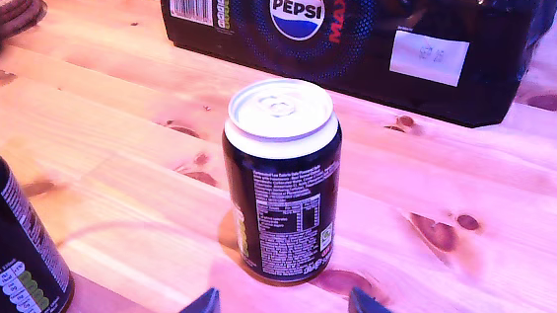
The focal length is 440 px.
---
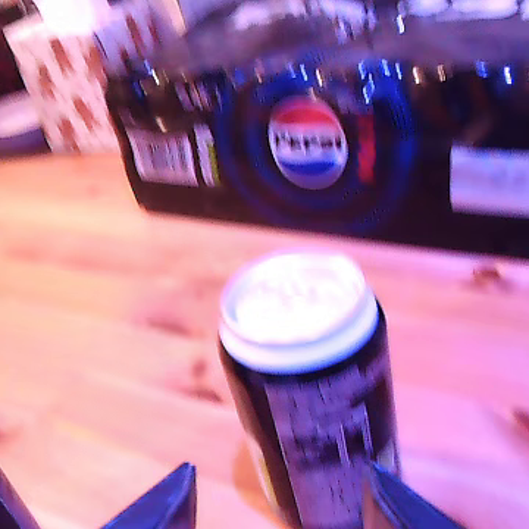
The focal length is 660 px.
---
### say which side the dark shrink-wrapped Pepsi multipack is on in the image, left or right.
right

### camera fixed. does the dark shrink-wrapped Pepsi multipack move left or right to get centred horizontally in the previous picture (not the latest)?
left

